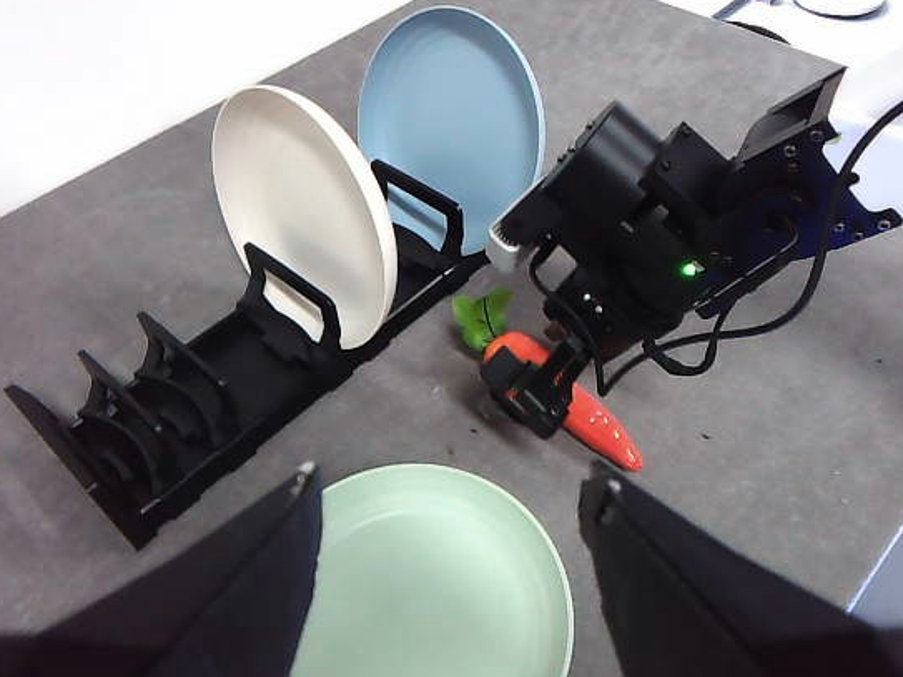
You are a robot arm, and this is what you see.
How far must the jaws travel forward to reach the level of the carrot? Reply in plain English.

Only counting the approach direction, the carrot is forward of the fingertip plane by 0.365 m.

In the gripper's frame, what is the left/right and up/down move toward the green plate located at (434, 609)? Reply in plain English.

You point straight at the green plate after moving 0.012 m to the left and 0.250 m down.

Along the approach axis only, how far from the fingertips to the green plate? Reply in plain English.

Looking down the gripper's axis, the fingertips are behind the green plate by 0.263 m.

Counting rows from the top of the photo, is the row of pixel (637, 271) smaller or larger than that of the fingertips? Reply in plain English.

The row number is smaller for pixel (637, 271).

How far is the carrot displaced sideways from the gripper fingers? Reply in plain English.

Seen from the wrist camera, the carrot is offset from the fingertips by 0.086 m to the right.

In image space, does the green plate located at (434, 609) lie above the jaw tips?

No.

